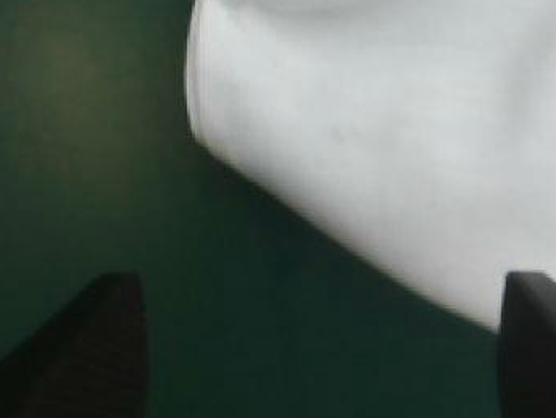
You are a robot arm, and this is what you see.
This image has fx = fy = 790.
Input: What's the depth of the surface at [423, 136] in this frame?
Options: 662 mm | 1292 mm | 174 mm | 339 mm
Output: 174 mm
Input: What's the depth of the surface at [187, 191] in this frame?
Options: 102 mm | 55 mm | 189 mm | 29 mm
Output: 189 mm
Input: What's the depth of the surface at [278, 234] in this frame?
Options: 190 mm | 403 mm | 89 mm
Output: 190 mm
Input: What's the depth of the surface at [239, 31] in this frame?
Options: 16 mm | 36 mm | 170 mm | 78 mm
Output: 170 mm
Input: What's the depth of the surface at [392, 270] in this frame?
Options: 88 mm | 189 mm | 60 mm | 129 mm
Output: 189 mm
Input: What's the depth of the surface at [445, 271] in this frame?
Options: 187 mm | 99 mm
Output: 187 mm
